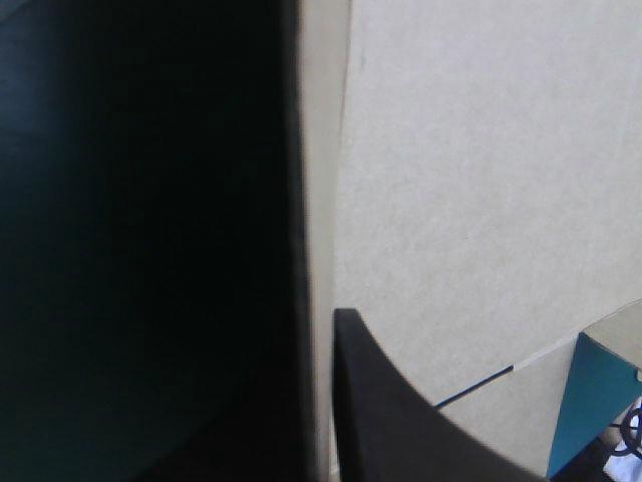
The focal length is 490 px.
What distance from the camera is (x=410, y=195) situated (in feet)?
0.588

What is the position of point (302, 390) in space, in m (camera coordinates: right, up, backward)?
(-0.002, -0.030, -0.085)

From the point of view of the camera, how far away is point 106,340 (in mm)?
127

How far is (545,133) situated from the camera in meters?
0.217

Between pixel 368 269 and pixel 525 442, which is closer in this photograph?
pixel 368 269

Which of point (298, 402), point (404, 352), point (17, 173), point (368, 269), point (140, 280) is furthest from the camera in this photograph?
point (404, 352)

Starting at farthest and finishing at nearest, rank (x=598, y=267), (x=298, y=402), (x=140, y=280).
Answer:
(x=598, y=267)
(x=140, y=280)
(x=298, y=402)

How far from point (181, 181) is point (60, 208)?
28mm

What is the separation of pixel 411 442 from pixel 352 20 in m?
0.116

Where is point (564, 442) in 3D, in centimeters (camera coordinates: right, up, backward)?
(15.4, -14.1, -31.2)

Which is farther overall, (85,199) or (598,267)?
(598,267)

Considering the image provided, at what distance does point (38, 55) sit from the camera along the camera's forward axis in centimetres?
10.3

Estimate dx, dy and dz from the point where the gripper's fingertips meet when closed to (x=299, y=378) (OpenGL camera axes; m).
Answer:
(-0.005, 0.004, 0.034)

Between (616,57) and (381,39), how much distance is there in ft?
0.480

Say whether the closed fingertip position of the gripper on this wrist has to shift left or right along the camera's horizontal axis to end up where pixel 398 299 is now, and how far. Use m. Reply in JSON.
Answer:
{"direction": "right", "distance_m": 0.030}

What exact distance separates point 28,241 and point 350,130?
0.092 metres

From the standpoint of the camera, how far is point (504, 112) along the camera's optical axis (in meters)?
0.197

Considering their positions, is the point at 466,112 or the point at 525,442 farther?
the point at 525,442

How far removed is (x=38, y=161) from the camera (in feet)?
0.354

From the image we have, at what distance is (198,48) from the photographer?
0.393 feet

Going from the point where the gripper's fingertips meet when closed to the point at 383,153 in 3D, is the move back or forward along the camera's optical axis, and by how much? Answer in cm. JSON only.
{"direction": "forward", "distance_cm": 4.6}

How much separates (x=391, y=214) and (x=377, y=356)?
9.0cm

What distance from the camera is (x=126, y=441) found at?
13.7 centimetres

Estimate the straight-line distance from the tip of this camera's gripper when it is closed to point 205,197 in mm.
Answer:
49

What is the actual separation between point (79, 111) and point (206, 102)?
0.029 meters

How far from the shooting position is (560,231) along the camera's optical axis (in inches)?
9.79

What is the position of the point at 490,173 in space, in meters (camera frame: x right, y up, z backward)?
(0.070, 0.018, -0.203)
